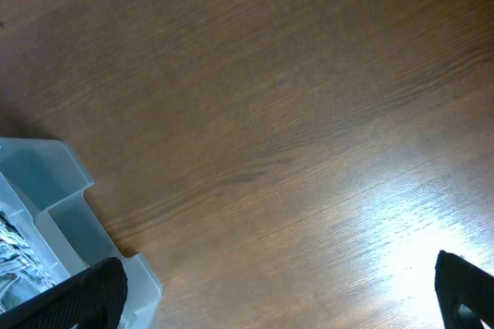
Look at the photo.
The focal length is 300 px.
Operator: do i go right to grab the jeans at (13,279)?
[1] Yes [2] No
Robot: 2
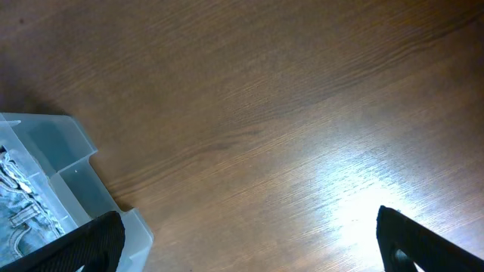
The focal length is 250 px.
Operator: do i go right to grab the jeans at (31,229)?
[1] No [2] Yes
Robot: 1
